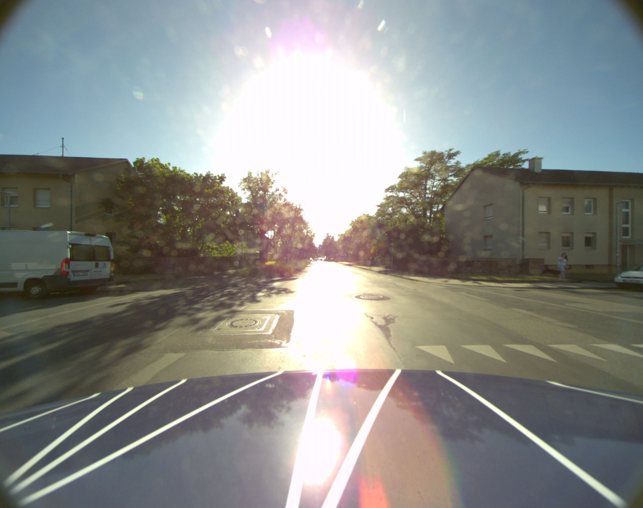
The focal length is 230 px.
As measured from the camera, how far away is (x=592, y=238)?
1867cm

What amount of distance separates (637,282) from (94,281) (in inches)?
913

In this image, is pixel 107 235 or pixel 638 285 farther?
pixel 107 235

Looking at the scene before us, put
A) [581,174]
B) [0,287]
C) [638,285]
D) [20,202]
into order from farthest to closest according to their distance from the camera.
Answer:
[581,174] → [20,202] → [638,285] → [0,287]

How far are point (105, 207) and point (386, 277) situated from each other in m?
22.6

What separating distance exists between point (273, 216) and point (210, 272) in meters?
7.63

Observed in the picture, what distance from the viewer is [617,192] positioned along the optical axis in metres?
18.4

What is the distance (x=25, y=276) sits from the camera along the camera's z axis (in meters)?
7.96

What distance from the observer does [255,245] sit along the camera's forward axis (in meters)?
47.8

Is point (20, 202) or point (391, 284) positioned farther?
point (20, 202)

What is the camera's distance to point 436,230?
71.4 feet

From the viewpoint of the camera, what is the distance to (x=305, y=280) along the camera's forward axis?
15.6 metres

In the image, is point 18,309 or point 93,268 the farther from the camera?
point 93,268

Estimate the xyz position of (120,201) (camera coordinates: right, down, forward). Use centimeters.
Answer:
(-1579, -410, 1799)

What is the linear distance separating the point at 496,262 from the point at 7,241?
84.2 feet

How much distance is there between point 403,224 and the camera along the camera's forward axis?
24.6m

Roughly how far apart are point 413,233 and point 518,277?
10276 millimetres

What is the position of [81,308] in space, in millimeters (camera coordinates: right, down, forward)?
(-7478, 1708, 7117)

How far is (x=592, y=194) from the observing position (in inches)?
728

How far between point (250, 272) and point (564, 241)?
25557 mm

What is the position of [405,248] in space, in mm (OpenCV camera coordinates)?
(8138, -504, 22074)

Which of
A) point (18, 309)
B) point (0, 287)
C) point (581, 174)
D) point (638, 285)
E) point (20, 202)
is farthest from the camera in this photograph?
point (581, 174)

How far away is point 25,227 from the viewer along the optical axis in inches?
628
